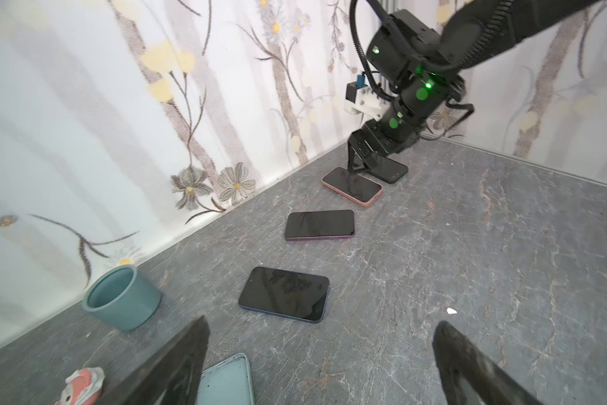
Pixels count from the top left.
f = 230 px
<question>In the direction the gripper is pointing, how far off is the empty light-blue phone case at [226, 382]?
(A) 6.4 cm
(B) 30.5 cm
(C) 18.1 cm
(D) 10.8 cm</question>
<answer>D</answer>
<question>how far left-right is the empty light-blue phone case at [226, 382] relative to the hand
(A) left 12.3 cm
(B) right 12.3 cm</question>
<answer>A</answer>
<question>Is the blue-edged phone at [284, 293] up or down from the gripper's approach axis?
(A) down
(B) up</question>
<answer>A</answer>
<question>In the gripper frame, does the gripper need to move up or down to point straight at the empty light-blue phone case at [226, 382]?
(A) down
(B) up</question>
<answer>A</answer>
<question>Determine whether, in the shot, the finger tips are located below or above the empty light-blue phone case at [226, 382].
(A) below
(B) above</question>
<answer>B</answer>
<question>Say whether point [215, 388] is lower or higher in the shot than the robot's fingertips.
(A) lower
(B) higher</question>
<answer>A</answer>
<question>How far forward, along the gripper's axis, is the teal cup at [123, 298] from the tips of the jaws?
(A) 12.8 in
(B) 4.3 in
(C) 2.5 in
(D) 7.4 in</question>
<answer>D</answer>
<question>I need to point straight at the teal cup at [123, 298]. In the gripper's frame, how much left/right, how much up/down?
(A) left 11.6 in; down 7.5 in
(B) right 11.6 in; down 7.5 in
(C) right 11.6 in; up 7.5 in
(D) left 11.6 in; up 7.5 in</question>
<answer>A</answer>
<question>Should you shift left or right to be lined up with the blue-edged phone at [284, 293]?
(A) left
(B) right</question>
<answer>A</answer>
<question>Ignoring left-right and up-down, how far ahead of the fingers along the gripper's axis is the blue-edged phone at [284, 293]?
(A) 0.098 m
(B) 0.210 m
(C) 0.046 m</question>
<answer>B</answer>
